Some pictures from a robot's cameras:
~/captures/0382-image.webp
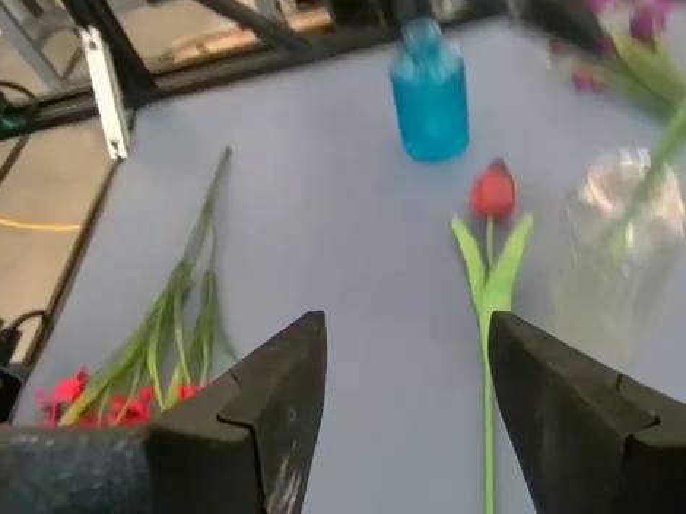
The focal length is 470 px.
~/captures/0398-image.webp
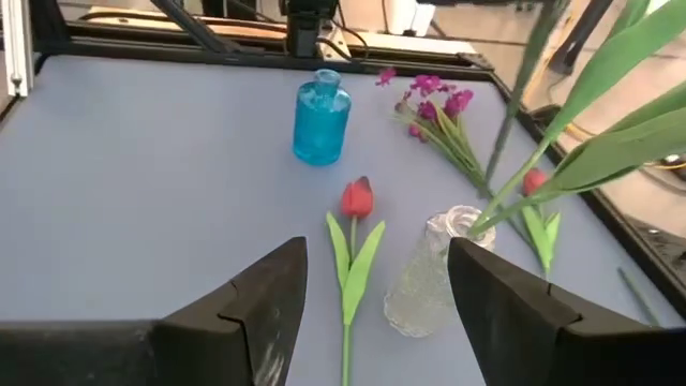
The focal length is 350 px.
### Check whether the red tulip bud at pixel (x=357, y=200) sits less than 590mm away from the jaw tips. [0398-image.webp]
Yep.

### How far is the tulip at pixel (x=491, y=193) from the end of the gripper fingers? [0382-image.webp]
265mm.

